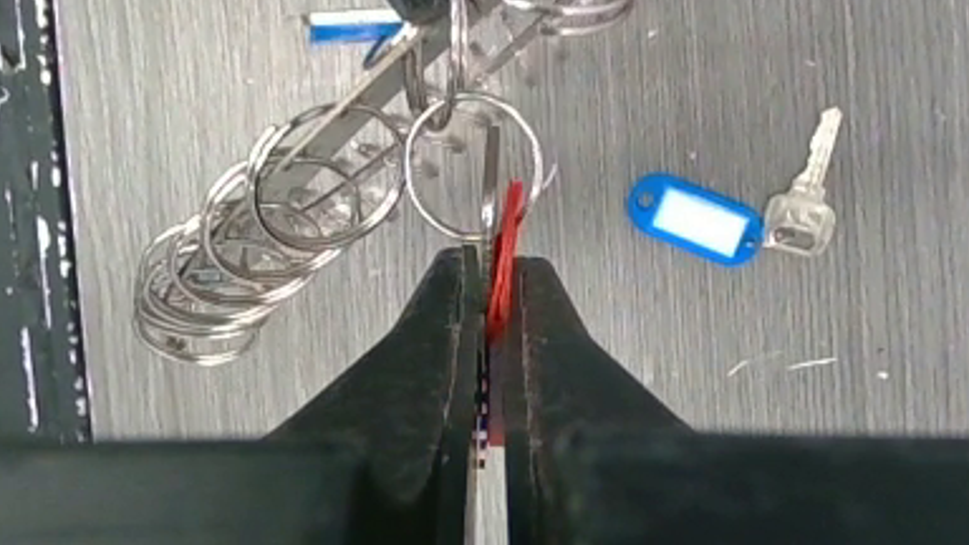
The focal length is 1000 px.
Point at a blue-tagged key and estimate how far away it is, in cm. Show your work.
Location: (677, 210)
Opposite edges: (632, 194), (759, 245)
Apparent size = sqrt((759 - 632)**2 + (245 - 194)**2) = 137 px
Physical size ~ 4.8 cm
Distance from the camera = focal length * physical size / apparent size = 1000 * 4.8 / 137 = 35.0 cm
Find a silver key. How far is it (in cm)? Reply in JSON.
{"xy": [801, 223], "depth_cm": 34.8}
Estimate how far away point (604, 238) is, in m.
0.35
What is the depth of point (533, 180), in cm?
34.7
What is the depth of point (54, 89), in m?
0.36
